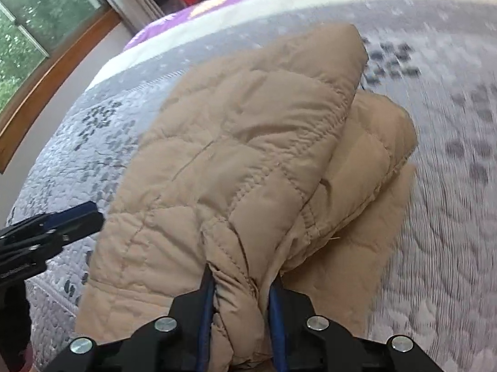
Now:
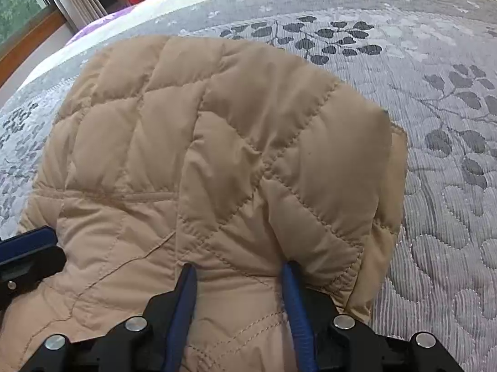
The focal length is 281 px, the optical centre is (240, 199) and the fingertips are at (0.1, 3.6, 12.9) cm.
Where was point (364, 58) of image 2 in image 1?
[407, 81]
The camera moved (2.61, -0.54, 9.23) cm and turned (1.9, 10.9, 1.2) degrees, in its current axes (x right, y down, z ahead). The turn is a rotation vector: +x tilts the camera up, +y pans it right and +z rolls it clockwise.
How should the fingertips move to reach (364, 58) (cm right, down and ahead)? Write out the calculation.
Match in image 1: (407, 81)
Lens distortion: too large to triangulate
Estimated depth ≈ 22.4 cm
Right of the camera ≈ 11.9 cm
Down from the camera ≈ -13.4 cm
Offset = (right, down, depth) - fingertips = (11.9, -13.4, 22.4) - (0.1, 3.6, 12.9) = (11.8, -17.0, 9.5) cm
Between the fingers? no
